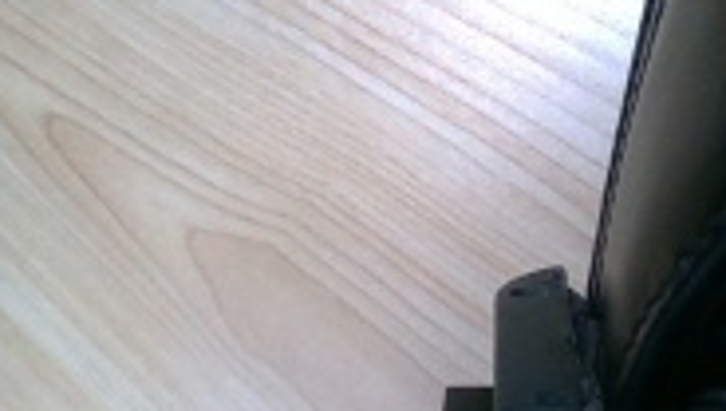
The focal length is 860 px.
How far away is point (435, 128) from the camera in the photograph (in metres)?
0.186

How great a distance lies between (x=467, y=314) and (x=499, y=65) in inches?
2.07

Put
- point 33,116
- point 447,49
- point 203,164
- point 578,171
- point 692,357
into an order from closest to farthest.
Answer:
point 692,357 < point 578,171 < point 447,49 < point 203,164 < point 33,116

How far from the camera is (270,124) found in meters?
0.209

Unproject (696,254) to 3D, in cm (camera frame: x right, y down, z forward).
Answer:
(2.8, 0.4, 6.8)

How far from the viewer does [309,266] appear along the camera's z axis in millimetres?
195

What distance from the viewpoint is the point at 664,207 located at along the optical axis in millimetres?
77

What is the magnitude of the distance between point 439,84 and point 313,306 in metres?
0.055

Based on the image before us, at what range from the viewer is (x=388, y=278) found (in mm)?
184

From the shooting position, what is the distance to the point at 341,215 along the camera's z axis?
0.636 ft

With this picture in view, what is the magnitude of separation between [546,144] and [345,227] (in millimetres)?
48

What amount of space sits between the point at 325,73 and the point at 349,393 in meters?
0.073

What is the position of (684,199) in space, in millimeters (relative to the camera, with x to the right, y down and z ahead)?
(28, -1, 73)

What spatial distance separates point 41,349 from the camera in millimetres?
231

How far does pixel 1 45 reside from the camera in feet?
0.853

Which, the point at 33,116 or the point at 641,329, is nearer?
the point at 641,329

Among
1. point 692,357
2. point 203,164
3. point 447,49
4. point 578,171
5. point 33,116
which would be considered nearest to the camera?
point 692,357

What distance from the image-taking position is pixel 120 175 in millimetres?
229

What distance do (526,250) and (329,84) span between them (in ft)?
0.205

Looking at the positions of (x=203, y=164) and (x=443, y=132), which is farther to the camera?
(x=203, y=164)

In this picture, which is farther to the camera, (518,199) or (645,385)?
(518,199)

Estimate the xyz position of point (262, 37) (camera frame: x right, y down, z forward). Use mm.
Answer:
(-22, -39, 215)

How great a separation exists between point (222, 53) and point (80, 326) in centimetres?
7.5
